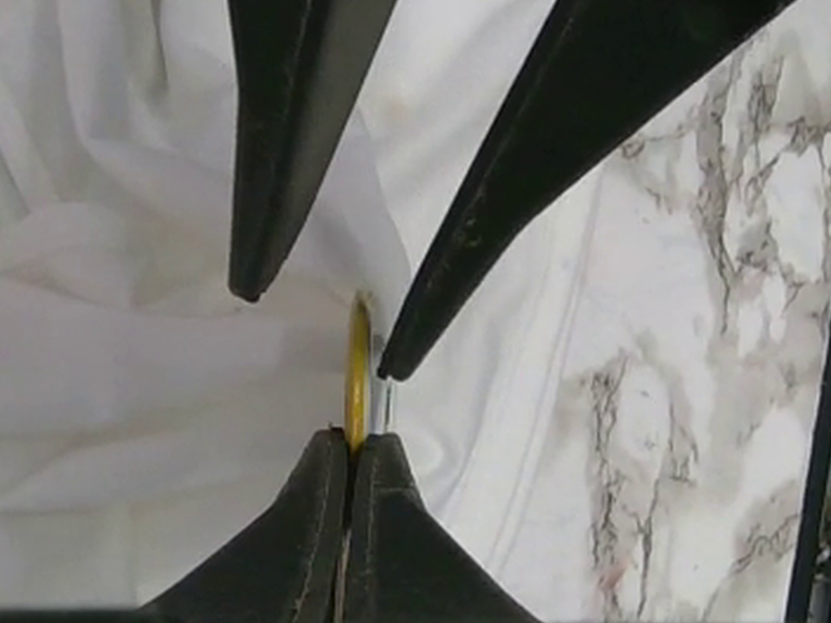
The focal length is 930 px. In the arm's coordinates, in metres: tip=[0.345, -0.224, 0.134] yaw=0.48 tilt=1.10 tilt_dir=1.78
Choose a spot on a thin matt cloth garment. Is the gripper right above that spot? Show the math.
Thin matt cloth garment: pixel (69, 416)
Going straight down, the gripper lands at: (269, 462)
Gap right in the picture ≈ -0.036 m
Gap up in the picture ≈ 0.010 m
Picture right, in the arm's axes = (cos(yaw), sin(yaw)) = (cos(0.48), sin(0.48)) = (0.887, 0.462)
Picture up, in the arm's axes = (-sin(yaw), cos(yaw)) = (-0.462, 0.887)
Move = gap right × picture right + gap up × picture up = -0.036 × (0.887, 0.462) + 0.010 × (-0.462, 0.887) = (-0.037, -0.008) m
Target = tip + move = (0.345, -0.224) + (-0.037, -0.008) = (0.308, -0.232) m
Distance to move = √((-0.037)² + (-0.008)²) = 0.038 m
Lined up (within 0.02 m)? 0.038 ≥ 0.02, so no
